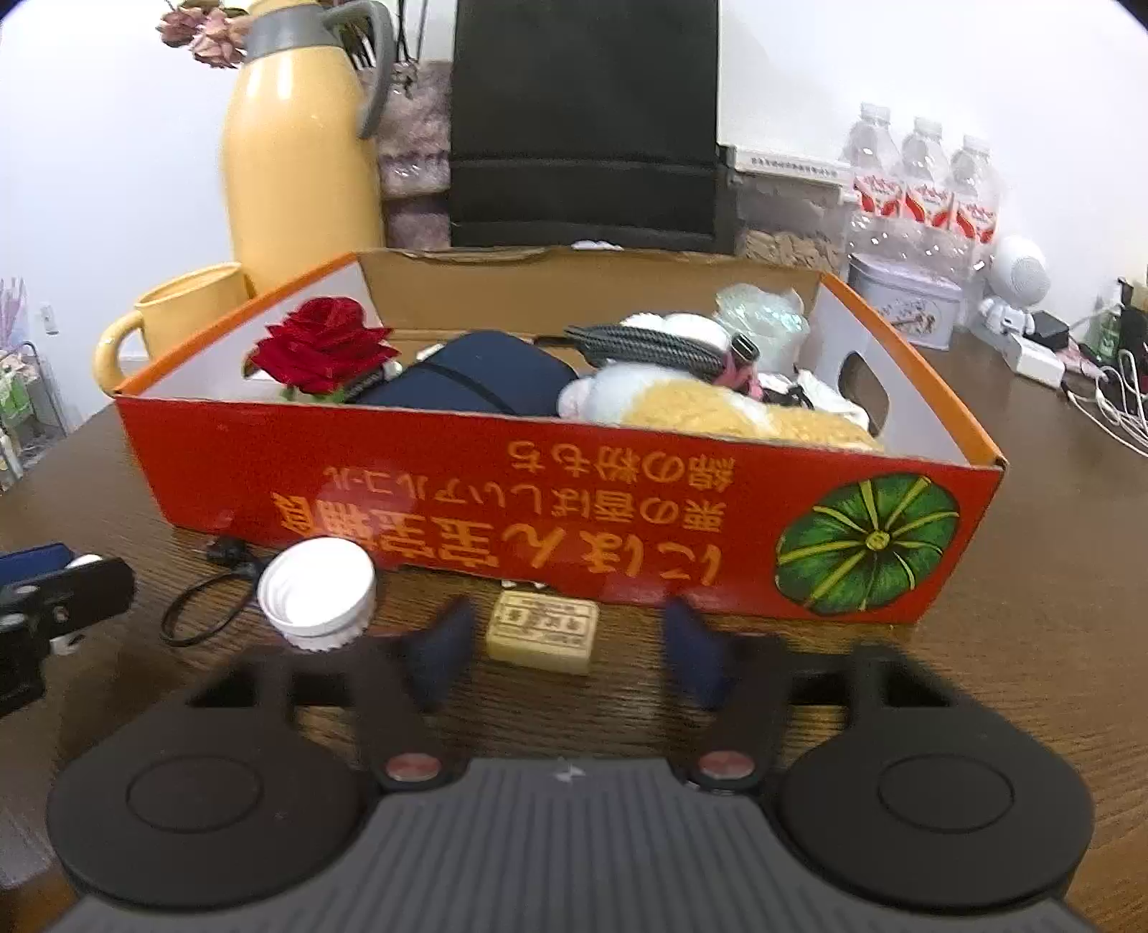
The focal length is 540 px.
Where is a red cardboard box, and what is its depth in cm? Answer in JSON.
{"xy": [501, 496], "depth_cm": 15.2}
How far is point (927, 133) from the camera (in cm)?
37.2
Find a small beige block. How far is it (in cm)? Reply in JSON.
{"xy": [543, 631], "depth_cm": 15.3}
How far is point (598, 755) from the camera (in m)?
0.13
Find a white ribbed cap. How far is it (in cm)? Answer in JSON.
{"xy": [317, 593], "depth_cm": 15.8}
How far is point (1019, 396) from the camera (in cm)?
34.0
